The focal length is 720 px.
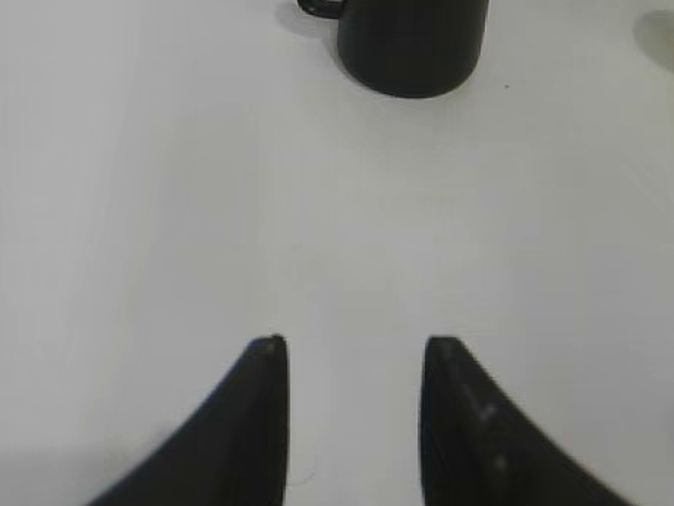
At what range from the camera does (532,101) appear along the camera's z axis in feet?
1.400

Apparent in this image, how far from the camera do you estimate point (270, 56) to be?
0.442 metres

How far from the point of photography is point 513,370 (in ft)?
1.043

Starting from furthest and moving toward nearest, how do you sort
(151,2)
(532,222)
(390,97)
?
(151,2) → (390,97) → (532,222)

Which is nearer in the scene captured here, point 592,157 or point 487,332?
point 487,332

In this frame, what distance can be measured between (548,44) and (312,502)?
328mm

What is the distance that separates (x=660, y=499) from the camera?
288 mm

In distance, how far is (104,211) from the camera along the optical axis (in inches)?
14.17

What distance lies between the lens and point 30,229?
1.151ft

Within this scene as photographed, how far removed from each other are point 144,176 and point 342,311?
0.427 feet

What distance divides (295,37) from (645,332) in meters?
0.270

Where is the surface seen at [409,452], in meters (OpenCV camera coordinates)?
(0.029, 0.078, 0.294)

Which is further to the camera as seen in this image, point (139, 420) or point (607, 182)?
point (607, 182)

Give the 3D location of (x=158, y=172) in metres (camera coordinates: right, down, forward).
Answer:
(-0.094, -0.043, 0.378)

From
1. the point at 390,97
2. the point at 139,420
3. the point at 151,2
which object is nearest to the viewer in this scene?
the point at 139,420

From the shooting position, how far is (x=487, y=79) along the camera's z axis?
0.438 metres

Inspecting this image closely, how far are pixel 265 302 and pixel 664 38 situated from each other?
33.1 cm

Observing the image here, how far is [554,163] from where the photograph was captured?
396 millimetres

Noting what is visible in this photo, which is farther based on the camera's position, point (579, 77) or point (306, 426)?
point (579, 77)

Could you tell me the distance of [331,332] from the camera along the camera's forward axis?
12.77 inches

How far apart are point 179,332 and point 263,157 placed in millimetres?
113

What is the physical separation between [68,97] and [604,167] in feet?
0.999

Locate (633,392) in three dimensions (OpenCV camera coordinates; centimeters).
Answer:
(12.6, 5.9, 31.4)
